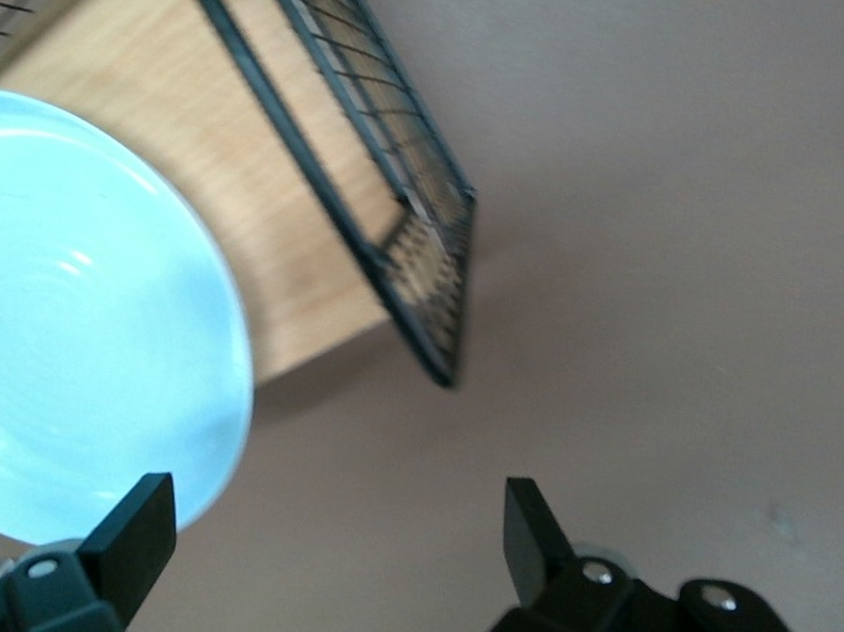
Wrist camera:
Q1. Which way is the plate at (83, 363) from the gripper, left or right?
A1. left

Q2. Does pointing the jaws straight at the plate require an upward or a downward shift in the gripper camera image?
A2. up

Q3. How far must the end effector move forward until its tips are level with the plate? (in centimeters)
A3. about 6.8 centimetres

